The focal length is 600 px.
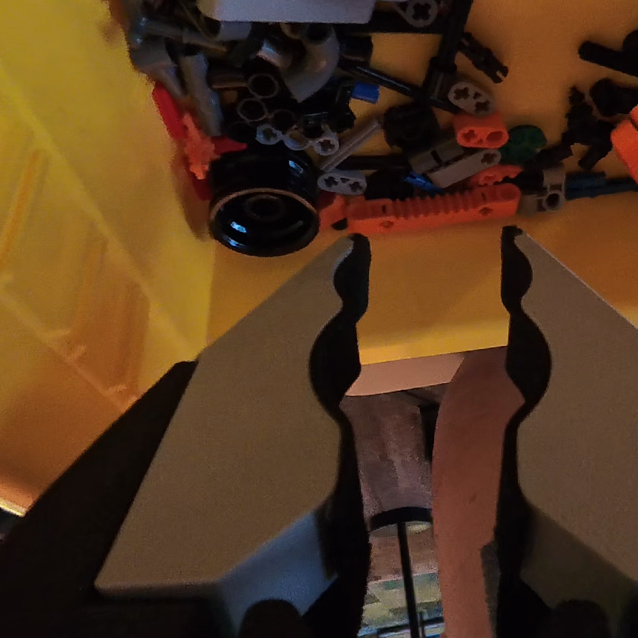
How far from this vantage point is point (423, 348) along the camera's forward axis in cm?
18.5

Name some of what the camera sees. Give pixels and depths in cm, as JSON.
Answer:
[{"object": "orange toothed rack", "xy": [433, 209], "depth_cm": 18.4}]

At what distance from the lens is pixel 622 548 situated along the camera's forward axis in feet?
0.20

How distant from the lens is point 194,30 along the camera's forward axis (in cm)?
13.8

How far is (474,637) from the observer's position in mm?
236

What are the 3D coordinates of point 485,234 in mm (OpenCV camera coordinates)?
(58, -29, 190)

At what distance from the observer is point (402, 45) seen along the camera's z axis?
0.482 feet

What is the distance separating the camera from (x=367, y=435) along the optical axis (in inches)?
86.54

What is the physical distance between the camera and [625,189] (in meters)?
0.19

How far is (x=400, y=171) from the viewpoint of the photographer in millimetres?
180

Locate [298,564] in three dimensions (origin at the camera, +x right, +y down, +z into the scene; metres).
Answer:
(-0.001, 0.028, 0.073)
